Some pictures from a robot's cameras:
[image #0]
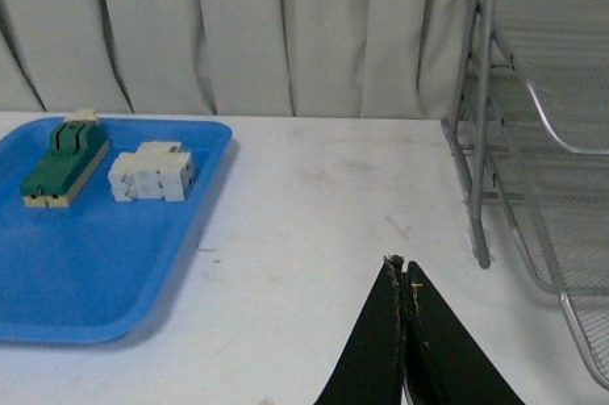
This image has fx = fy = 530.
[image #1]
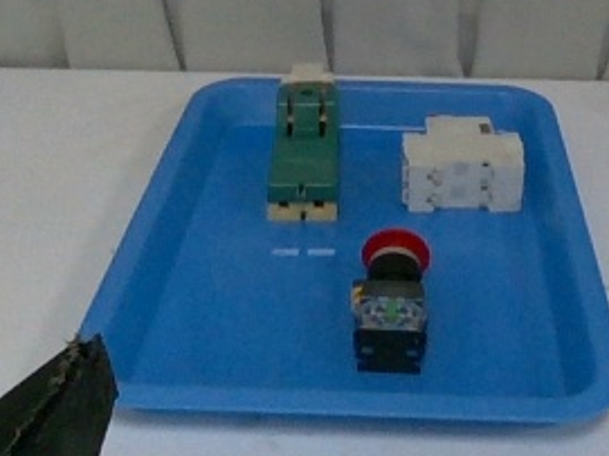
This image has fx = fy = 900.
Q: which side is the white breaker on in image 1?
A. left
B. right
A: B
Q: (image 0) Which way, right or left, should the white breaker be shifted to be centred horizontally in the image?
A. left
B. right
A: B
